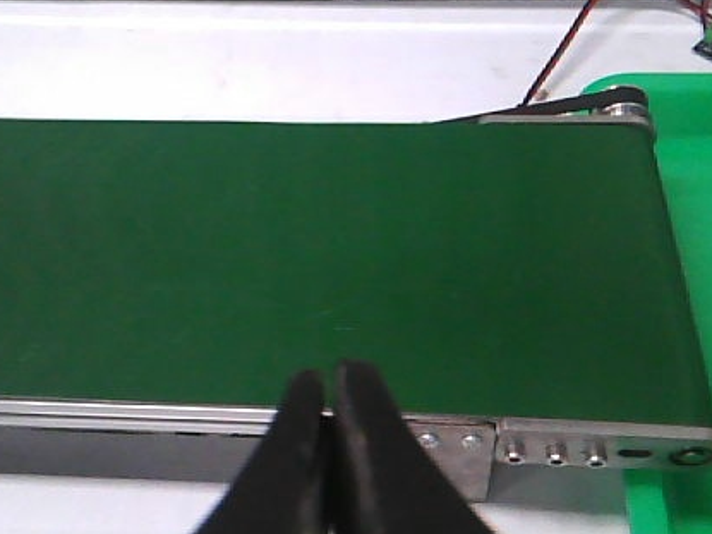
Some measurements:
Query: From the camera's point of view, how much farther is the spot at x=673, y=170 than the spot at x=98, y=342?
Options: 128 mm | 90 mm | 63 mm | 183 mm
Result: 128 mm
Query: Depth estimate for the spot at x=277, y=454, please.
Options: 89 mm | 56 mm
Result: 89 mm
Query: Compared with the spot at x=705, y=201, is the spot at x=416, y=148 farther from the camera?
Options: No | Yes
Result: No
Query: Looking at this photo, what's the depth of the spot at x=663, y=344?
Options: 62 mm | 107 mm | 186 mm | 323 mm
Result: 323 mm
